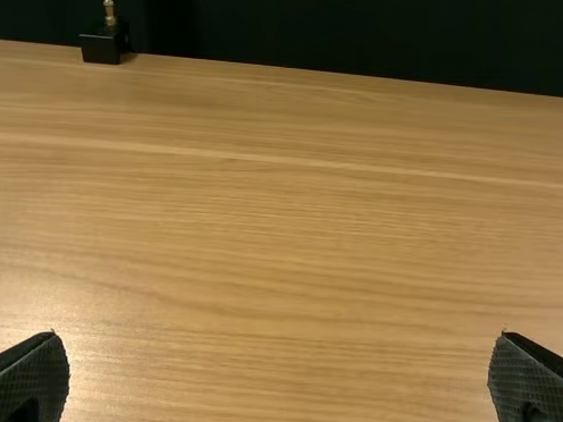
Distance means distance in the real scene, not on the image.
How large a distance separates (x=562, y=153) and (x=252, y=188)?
0.354 m

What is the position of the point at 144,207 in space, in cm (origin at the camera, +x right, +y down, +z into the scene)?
(-10.7, -0.3, 34.4)

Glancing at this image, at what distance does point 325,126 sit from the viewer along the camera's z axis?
476mm

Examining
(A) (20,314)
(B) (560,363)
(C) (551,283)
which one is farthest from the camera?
(C) (551,283)

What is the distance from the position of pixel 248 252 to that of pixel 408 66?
0.522 m

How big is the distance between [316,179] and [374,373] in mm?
189

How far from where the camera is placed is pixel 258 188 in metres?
0.378

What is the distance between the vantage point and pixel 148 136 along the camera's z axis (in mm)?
425

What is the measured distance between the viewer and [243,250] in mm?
319

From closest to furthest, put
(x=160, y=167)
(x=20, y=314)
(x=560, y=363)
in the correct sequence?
(x=560, y=363), (x=20, y=314), (x=160, y=167)

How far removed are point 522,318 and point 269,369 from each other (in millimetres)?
175

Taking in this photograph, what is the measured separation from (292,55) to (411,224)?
442 mm

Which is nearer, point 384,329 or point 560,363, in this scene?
point 560,363

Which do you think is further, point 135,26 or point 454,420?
point 135,26

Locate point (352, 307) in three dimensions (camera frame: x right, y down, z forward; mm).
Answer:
(46, 63, 287)

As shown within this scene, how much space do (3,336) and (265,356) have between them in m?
0.148

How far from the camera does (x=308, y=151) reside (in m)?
0.434

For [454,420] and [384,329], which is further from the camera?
[384,329]

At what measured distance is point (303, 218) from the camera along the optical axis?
0.354 metres

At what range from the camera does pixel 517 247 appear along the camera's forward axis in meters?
0.352

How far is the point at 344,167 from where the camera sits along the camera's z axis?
1.371 ft

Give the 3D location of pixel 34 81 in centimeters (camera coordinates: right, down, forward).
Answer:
(-28.2, -14.9, 49.2)

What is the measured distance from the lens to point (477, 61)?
27.30 inches
